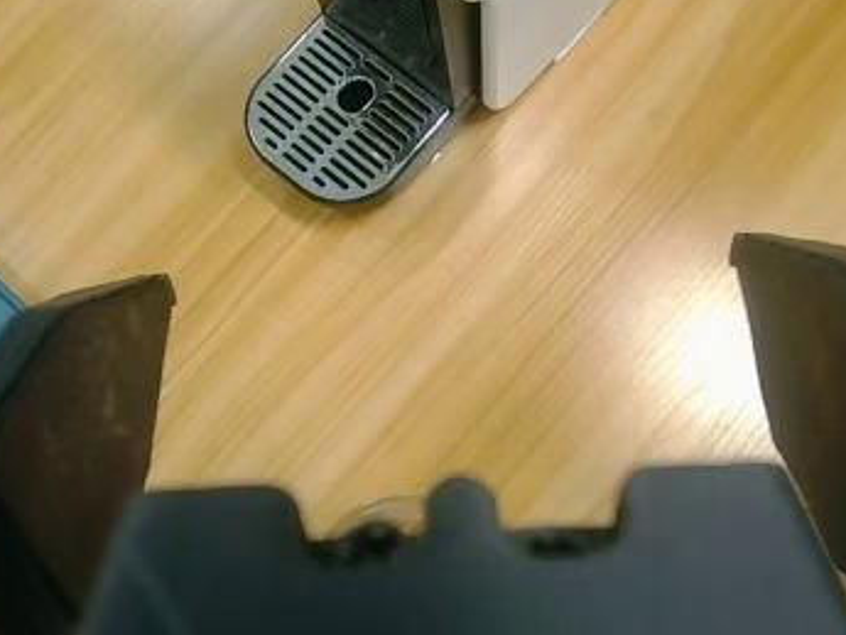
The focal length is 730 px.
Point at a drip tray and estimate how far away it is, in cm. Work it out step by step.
Position in the image: (342, 121)
Edge pixels: (271, 69), (406, 170)
Size in pixels = sqrt((406 - 271)**2 + (170 - 69)**2) = 169 px
Physical size ~ 8.4 cm
Depth = focal length * physical size / size in pixels = 730 * 8.4 / 169 = 36.3 cm
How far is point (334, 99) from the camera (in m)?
0.35
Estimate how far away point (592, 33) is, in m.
0.38
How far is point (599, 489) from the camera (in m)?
0.33
